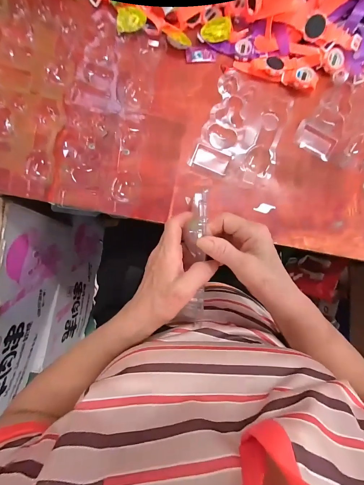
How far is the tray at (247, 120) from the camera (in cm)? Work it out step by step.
Endpoints: (262, 83), (228, 178)
Real size ≈ 16.9 cm
Size in pixels = sqrt((262 - 228)^2 + (178 - 83)^2) = 101 px
Focal length ≈ 240 px
Distance = focal length * real size / size in pixels = 240 * 16.9 / 101 = 40.2 cm
